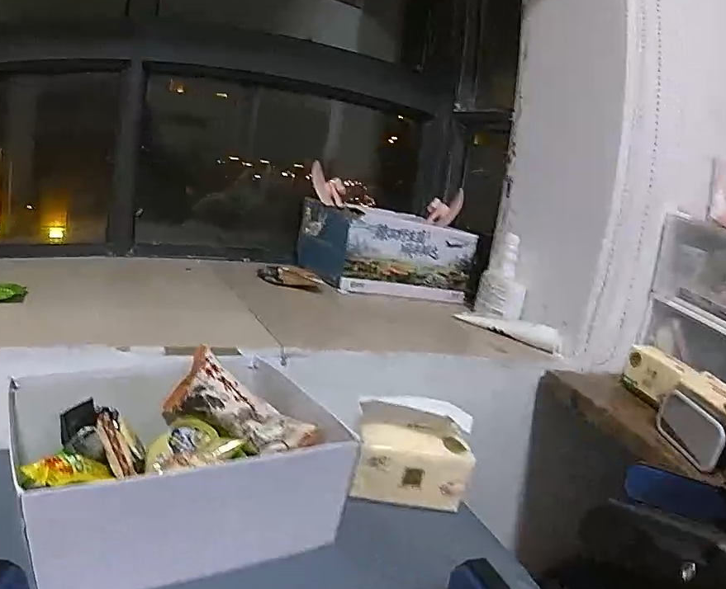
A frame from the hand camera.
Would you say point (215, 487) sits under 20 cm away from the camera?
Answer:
No.
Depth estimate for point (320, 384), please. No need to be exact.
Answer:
63 cm.
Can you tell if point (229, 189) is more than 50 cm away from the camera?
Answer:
Yes.
